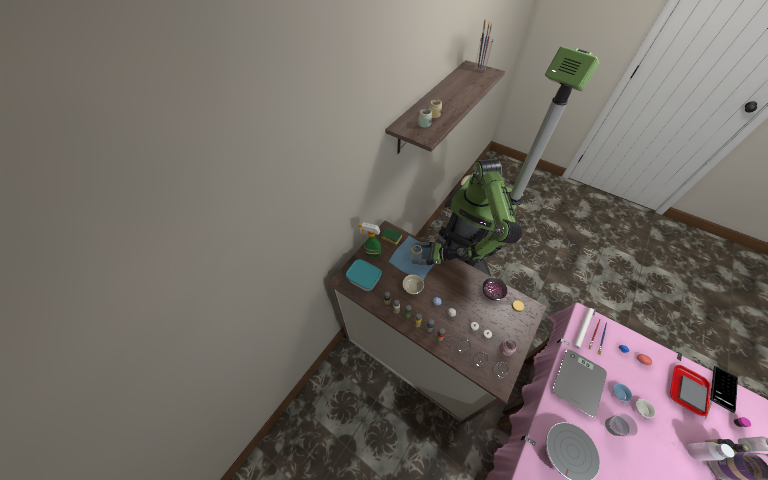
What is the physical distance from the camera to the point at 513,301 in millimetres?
1414

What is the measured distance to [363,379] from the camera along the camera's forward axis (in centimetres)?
202.5

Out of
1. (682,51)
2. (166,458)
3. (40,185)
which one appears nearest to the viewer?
(40,185)

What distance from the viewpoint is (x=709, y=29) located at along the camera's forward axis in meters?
1.942

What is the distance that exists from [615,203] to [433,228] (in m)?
1.771

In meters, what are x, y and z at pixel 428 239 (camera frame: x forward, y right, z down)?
(2.693, 0.389, -0.004)

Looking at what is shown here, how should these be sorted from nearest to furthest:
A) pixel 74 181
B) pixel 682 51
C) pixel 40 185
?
pixel 40 185, pixel 74 181, pixel 682 51

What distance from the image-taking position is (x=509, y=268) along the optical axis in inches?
98.83

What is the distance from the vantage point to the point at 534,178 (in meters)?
3.132

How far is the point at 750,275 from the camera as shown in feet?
8.029

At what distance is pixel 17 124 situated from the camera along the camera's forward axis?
470mm

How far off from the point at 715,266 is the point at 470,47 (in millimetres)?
2667

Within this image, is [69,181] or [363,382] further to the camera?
[363,382]

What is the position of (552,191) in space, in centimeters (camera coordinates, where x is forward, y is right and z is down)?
(302.0, 165.1, -47.5)

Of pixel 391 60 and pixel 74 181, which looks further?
pixel 391 60

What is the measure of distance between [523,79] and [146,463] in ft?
11.394

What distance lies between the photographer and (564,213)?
2851 millimetres

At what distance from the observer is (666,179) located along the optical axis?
2.631m

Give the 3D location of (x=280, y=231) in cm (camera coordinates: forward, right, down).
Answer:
(110.6, -37.1, -3.0)

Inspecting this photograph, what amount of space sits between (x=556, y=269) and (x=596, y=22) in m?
1.834

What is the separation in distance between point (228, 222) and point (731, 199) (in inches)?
141.54

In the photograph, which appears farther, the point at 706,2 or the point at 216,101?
the point at 706,2

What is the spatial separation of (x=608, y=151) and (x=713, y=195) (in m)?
0.840
